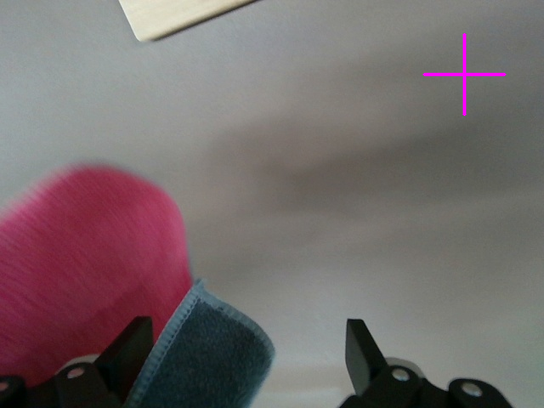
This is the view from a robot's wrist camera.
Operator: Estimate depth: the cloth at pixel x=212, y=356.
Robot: Approx. 15.1 centimeters.
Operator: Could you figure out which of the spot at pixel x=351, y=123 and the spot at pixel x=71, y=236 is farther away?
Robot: The spot at pixel x=351, y=123.
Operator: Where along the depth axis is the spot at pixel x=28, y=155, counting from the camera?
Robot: Approx. 37.8 centimeters.
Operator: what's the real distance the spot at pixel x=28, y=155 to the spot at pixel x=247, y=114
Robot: Approx. 26.7 centimeters.
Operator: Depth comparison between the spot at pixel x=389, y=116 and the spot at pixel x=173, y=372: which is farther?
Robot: The spot at pixel x=389, y=116.
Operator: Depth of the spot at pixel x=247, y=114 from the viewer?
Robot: Approx. 32.4 centimeters.
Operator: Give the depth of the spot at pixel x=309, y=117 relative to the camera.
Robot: Approx. 31.8 centimeters.
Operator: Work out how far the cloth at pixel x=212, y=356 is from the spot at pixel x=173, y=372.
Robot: Approx. 1.9 centimeters.
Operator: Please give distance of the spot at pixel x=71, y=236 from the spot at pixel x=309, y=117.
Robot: Approx. 22.6 centimeters.
